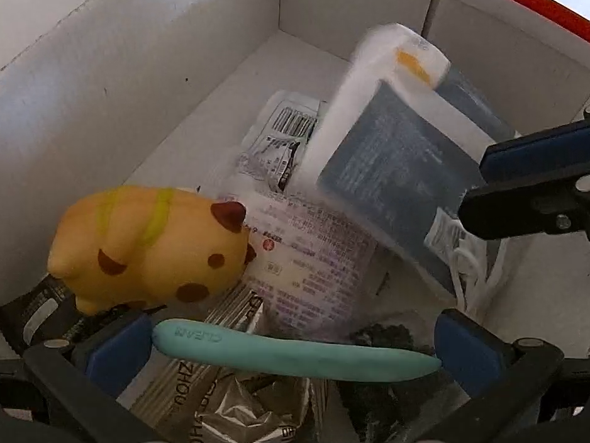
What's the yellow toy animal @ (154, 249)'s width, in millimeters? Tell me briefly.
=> In reality, the yellow toy animal @ (154, 249) is 45 mm wide.
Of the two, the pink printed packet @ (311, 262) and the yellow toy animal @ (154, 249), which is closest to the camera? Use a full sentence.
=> Of the yellow toy animal @ (154, 249) and the pink printed packet @ (311, 262), the one nearer the lens is the yellow toy animal.
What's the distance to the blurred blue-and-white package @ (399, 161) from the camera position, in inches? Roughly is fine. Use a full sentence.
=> The blurred blue-and-white package @ (399, 161) has a depth from the camera of 7 in.
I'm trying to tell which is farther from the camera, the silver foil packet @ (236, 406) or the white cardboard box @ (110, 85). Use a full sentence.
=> For the silver foil packet @ (236, 406) versus the white cardboard box @ (110, 85), the deeper object is the white cardboard box.
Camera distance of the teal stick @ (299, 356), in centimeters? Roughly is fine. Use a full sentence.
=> Seen from the camera, the teal stick @ (299, 356) lies at a depth of 15 cm.
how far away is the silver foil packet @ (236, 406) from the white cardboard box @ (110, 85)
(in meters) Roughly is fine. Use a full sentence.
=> The Euclidean distance from the white cardboard box @ (110, 85) to the silver foil packet @ (236, 406) measures 0.15 m.
